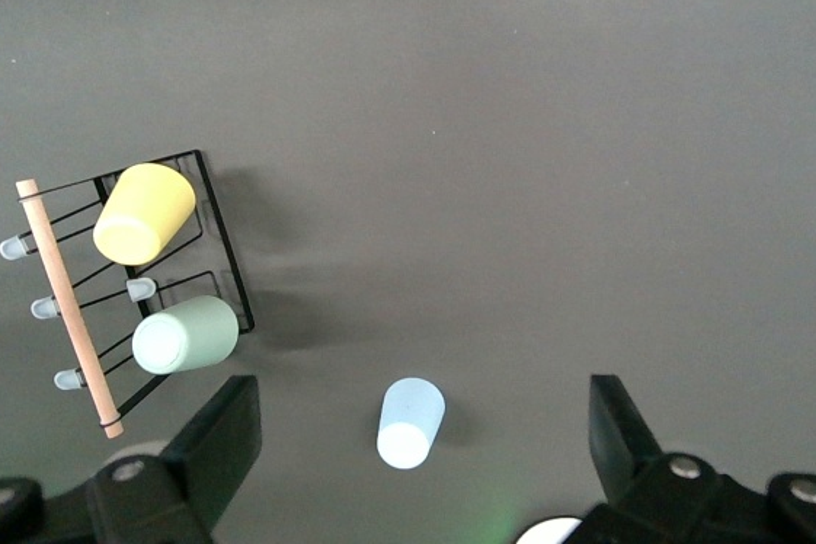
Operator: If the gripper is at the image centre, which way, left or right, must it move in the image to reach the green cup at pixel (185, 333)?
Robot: left
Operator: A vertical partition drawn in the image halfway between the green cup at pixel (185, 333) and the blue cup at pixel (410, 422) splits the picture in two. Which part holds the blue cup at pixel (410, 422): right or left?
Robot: right
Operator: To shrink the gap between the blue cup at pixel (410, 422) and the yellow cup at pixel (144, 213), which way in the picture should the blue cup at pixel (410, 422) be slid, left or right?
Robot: left
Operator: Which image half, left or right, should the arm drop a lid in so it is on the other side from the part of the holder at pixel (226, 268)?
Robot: right
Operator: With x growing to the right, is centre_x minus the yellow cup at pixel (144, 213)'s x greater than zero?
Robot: yes
